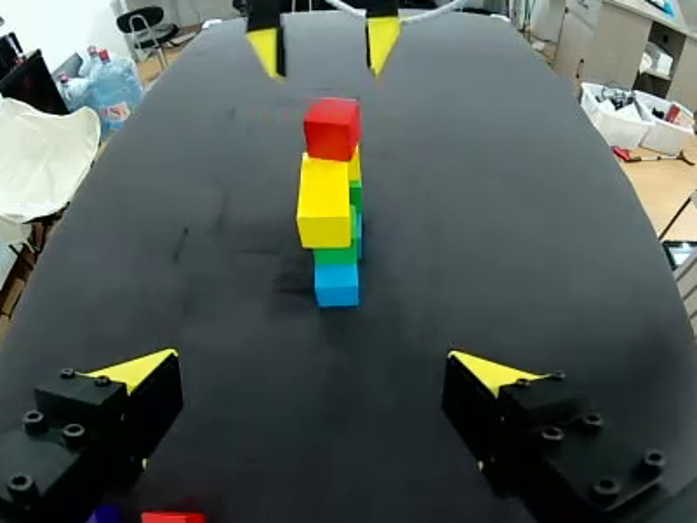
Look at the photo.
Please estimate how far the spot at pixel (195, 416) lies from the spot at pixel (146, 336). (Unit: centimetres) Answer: Around 8.1cm, point to point.
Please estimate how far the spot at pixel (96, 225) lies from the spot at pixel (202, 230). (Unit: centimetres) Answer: Around 13.7cm, point to point.
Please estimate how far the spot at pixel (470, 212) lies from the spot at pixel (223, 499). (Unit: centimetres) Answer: Around 30.8cm, point to point.
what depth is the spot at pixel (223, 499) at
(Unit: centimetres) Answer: Somewhere near 19.4cm.
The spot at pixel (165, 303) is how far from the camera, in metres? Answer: Maybe 0.279m.
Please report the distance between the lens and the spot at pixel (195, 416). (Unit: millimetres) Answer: 227mm from the camera.
